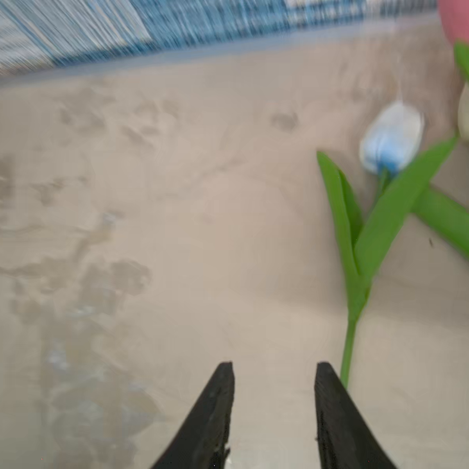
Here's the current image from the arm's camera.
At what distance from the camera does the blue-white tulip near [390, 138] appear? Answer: 15.6 cm.
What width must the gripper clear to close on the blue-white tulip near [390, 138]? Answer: 3.2 cm.
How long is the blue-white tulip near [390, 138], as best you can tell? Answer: 5.1 cm.
